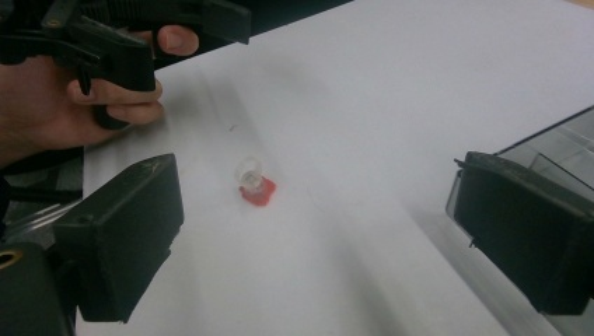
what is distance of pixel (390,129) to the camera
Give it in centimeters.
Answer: 23.5 centimeters
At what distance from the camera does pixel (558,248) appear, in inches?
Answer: 2.2 inches
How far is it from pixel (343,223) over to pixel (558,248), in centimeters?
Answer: 13.6 centimeters
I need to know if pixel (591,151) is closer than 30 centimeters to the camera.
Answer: yes
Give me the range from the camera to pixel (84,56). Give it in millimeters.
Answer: 141 millimeters
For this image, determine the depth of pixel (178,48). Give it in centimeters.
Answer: 22.3 centimeters
